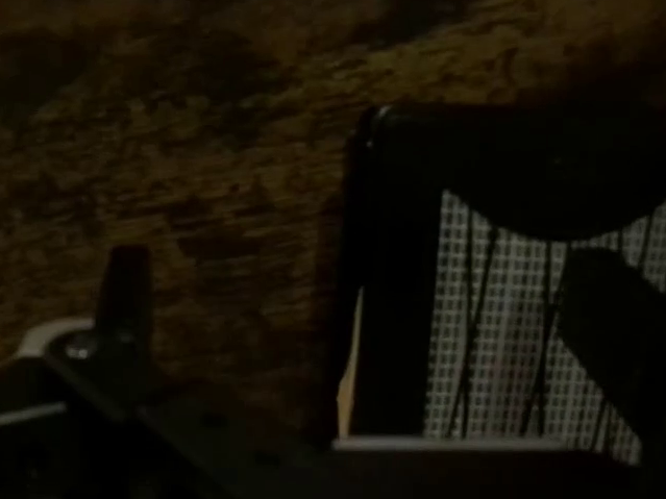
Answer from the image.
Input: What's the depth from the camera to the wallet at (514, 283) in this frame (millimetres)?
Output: 185 millimetres
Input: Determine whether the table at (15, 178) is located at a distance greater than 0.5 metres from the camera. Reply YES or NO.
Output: NO
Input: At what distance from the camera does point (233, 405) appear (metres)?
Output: 0.095 metres
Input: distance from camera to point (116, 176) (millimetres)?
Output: 197 millimetres
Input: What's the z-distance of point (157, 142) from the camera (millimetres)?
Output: 195 millimetres
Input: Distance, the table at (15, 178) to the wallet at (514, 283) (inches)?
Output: 5.1 inches
